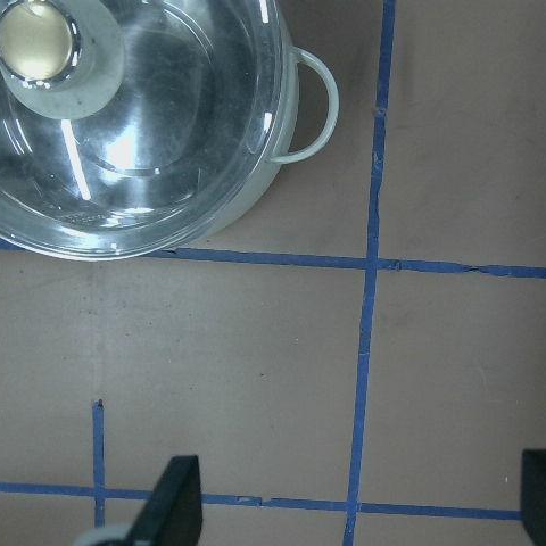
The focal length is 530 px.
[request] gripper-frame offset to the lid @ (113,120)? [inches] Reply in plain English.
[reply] 5.9 inches left, 5.6 inches up and 8.0 inches forward from the fingertips.
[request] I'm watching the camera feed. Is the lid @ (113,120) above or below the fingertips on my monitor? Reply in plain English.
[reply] The lid @ (113,120) appears above the fingertips in the picture.
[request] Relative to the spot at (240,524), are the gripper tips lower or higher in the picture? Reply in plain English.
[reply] In the picture, the gripper tips appear higher than the spot at (240,524).
